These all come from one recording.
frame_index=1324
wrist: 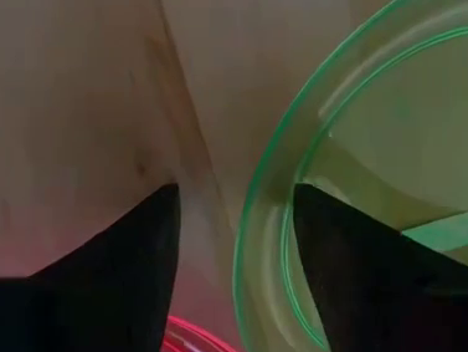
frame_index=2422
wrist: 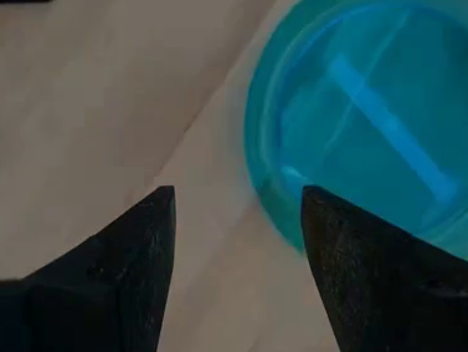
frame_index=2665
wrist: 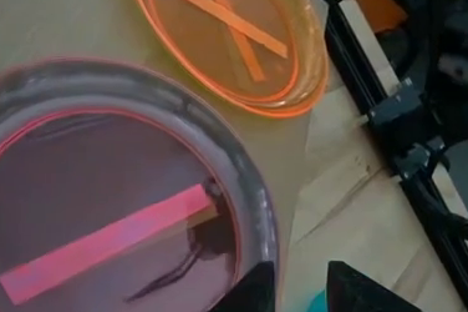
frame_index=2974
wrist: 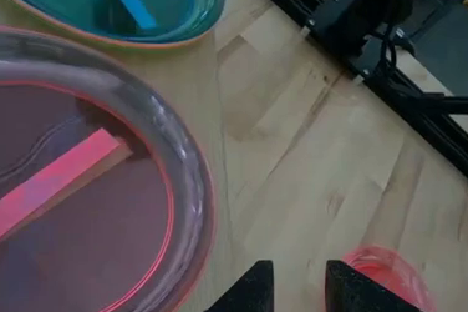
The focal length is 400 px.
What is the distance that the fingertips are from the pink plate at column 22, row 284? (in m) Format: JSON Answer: {"result_m": 0.115}
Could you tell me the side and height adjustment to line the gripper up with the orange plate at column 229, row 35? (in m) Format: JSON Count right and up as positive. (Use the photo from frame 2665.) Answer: {"right_m": -0.037, "up_m": 0.074}
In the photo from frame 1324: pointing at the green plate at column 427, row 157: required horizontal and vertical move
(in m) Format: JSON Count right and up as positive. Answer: {"right_m": 0.055, "up_m": 0.009}
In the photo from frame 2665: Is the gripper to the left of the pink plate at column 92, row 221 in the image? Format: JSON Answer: {"result": false}
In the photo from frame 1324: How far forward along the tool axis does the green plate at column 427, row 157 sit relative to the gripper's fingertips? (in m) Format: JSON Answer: {"result_m": 0.013}
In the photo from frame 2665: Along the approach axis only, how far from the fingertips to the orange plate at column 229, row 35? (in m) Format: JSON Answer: {"result_m": 0.195}
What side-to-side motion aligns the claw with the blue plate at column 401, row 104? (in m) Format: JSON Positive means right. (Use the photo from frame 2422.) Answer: {"right_m": 0.090}
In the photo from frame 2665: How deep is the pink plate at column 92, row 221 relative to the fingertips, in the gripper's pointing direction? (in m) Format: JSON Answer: {"result_m": 0.061}
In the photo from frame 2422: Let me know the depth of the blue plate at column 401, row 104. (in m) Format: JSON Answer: {"result_m": 0.207}
